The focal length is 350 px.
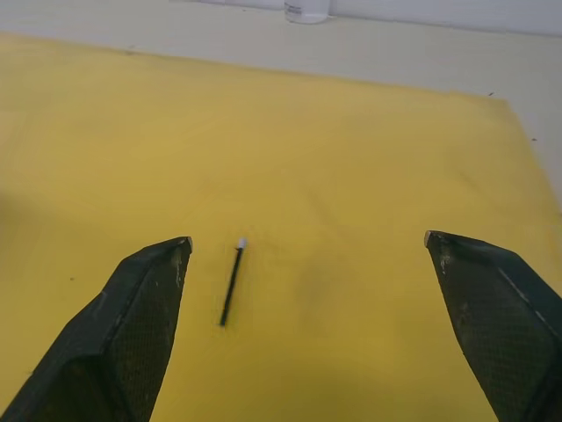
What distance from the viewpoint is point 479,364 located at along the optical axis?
7.5 centimetres

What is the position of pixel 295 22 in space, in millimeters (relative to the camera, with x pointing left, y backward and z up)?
(-21, -492, 269)

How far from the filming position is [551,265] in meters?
0.165

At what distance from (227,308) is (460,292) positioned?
95mm

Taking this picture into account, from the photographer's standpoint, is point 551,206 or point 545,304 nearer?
point 545,304

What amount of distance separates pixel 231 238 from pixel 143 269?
0.339 ft

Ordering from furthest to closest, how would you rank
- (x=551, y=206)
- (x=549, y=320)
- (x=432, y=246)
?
1. (x=551, y=206)
2. (x=432, y=246)
3. (x=549, y=320)

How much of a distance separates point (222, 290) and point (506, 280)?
115mm

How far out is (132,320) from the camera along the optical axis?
64 millimetres

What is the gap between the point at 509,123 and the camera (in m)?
0.271

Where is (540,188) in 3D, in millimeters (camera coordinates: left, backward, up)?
(-166, -216, 13)

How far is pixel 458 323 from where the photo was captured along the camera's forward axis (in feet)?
0.276

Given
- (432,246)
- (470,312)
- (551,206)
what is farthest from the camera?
(551,206)

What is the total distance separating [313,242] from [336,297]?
35mm

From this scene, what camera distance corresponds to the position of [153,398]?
0.072 m

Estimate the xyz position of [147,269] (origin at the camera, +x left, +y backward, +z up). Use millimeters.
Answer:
(29, -73, -13)

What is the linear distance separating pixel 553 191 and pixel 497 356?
0.223m

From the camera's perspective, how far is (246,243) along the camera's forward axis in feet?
0.572

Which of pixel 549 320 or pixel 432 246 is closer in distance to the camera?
pixel 549 320

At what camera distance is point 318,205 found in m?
0.196

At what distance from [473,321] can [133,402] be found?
0.074 metres

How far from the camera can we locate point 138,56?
1.144ft
